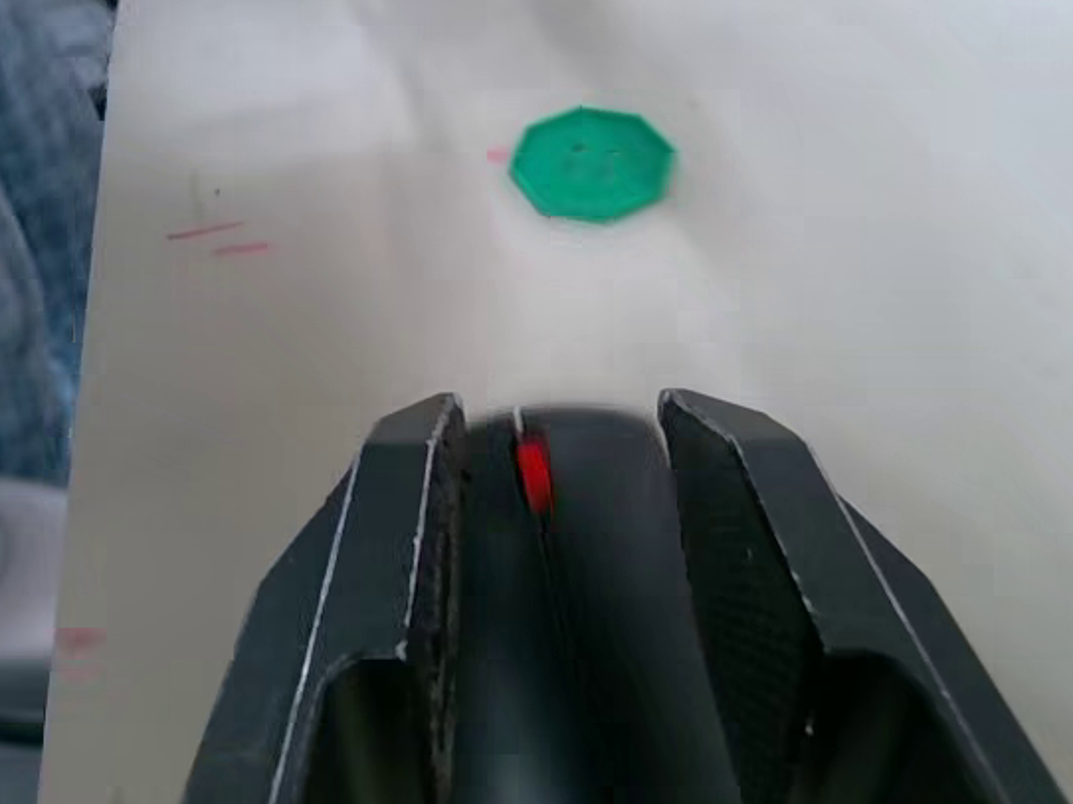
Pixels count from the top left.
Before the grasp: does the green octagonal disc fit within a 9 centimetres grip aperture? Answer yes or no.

yes

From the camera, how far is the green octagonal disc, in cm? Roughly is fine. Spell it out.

twenty-three centimetres

